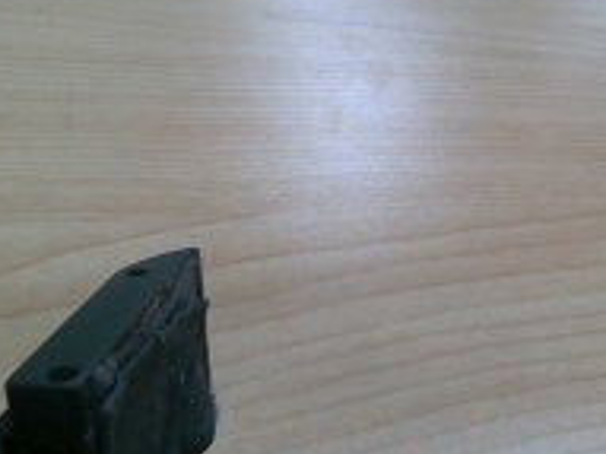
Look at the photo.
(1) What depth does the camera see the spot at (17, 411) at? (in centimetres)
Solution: 6.7 centimetres.
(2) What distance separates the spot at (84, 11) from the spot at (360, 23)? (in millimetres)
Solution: 86 millimetres.
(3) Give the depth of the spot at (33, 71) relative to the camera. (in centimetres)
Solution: 19.7 centimetres.
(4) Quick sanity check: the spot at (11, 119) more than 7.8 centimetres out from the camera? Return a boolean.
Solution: True
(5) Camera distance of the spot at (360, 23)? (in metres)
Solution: 0.235 metres.
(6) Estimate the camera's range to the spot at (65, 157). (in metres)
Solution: 0.173 metres.
